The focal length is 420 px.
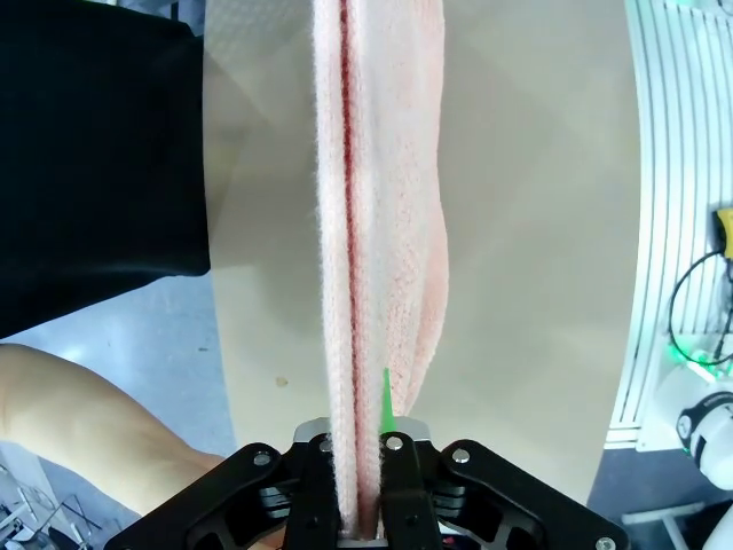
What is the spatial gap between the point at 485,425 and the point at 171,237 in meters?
0.507

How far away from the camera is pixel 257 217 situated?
56.1 centimetres

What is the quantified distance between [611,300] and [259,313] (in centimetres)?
48.8

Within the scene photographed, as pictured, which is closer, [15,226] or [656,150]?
[15,226]

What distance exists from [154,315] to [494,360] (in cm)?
164.3

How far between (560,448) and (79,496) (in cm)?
326.0

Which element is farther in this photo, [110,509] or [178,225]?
[110,509]

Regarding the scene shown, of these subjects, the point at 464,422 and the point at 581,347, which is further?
the point at 464,422

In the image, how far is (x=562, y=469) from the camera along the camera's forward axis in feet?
1.784

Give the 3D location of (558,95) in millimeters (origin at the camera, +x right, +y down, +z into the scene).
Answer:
(237, -229, 439)

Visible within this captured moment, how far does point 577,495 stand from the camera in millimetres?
549

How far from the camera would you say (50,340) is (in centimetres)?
200.6

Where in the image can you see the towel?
(372, 228)

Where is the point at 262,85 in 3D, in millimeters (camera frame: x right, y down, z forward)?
(-140, -269, 517)

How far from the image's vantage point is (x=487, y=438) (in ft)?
1.835

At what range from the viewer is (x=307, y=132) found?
1.704 feet

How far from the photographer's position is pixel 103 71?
357 mm

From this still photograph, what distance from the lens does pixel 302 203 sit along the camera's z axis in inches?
21.33
